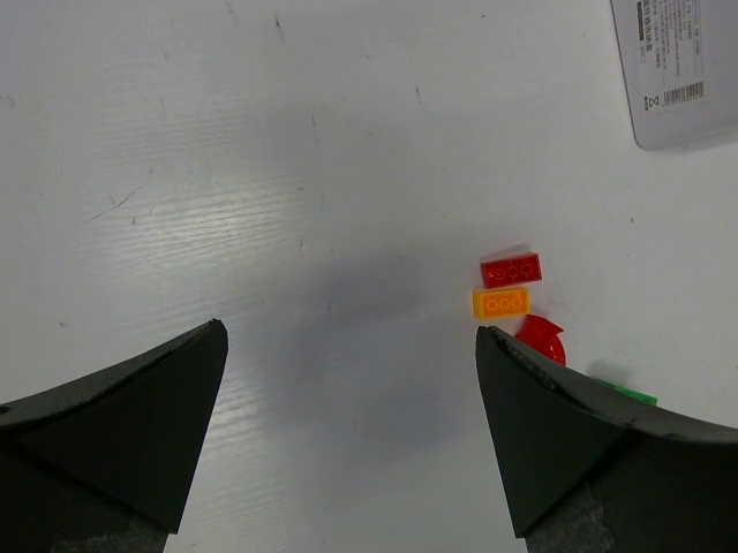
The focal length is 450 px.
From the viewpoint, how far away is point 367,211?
262mm

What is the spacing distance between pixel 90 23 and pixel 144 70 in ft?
0.11

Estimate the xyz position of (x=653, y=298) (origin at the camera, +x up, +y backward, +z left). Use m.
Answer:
(-0.013, -0.300, -0.192)

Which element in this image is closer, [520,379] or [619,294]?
[520,379]

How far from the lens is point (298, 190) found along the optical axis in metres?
0.26

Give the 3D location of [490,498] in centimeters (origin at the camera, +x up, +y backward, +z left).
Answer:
(-14.0, -28.7, -7.9)

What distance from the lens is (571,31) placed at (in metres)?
0.28

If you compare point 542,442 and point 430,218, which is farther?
point 430,218

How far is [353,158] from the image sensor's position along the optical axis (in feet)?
0.85

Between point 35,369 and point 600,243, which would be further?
point 600,243

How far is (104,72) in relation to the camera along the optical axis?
0.23 metres

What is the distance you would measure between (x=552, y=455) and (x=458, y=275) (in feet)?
0.62

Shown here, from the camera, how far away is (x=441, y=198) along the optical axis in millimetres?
270

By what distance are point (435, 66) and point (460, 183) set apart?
0.07m

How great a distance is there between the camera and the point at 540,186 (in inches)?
11.06

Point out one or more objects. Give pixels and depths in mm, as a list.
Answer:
- orange brick (501,303): 271 mm
- red brick (512,269): 269 mm
- table (231,138): 246 mm

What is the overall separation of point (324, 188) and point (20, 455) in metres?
0.21

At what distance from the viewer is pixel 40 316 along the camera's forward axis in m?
0.23
